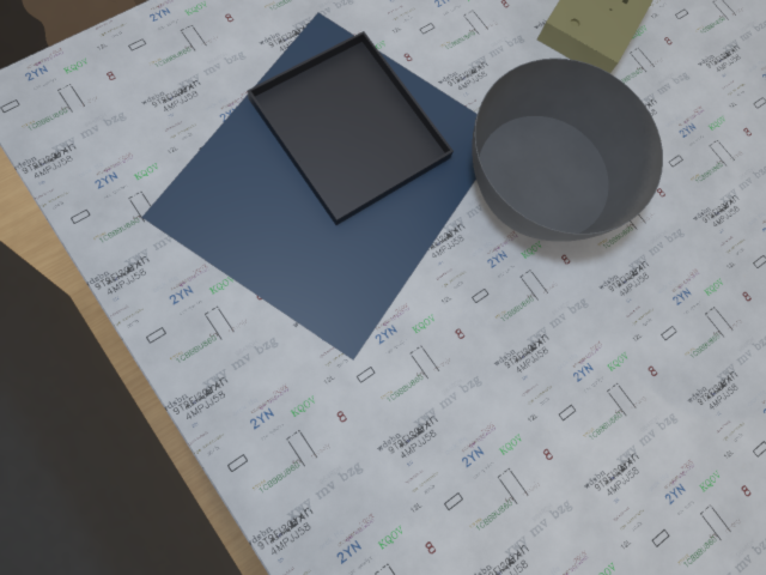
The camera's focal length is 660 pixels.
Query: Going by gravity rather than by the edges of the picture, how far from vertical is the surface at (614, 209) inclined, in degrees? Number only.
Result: 21
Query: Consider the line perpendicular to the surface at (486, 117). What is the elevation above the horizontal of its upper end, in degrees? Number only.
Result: 17
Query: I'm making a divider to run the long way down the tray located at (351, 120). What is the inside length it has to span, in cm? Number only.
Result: 20.5
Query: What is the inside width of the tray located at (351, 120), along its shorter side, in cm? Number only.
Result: 17.7
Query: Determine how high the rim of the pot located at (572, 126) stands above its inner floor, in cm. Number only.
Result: 9.2
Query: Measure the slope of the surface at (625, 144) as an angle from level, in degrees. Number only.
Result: 72
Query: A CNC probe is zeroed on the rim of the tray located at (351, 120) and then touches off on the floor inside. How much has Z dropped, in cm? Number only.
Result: 1.8
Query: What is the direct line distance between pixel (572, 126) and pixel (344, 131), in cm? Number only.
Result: 31.8
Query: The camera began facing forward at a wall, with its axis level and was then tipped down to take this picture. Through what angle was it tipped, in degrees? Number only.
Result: 72
